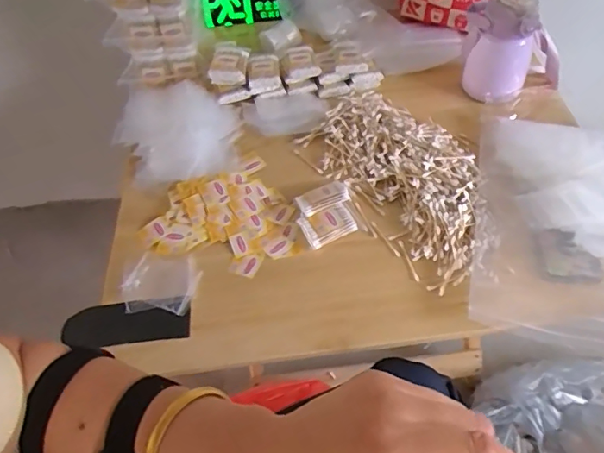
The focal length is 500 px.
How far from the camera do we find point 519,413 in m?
0.925

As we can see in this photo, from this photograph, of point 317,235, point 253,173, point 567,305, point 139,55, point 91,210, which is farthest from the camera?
point 91,210

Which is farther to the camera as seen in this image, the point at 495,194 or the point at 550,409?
the point at 550,409

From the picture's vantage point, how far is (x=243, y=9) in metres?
1.047

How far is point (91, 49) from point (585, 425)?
3.675 feet

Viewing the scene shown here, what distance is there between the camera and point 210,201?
2.531ft

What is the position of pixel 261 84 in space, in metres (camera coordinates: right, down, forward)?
(-0.070, -0.251, 0.891)

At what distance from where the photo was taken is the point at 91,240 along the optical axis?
154.6 cm

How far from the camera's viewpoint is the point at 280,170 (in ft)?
2.665

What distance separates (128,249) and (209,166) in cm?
18.6

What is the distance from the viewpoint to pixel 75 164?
1162mm

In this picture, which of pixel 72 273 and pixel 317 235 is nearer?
pixel 317 235

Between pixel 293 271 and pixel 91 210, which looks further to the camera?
pixel 91 210

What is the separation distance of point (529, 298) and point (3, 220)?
1.471 m

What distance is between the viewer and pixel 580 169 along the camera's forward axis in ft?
2.362

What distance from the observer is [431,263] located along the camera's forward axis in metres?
0.684

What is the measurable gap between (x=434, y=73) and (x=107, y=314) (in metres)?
0.692

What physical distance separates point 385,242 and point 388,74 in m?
0.376

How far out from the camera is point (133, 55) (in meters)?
0.909

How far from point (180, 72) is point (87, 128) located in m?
0.264

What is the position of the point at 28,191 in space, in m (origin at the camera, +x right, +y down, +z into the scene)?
(-0.673, -0.087, 1.275)

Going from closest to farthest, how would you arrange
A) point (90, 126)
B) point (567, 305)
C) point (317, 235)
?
point (567, 305), point (317, 235), point (90, 126)

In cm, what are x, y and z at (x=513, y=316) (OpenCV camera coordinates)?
(26.3, 11.1, 61.3)
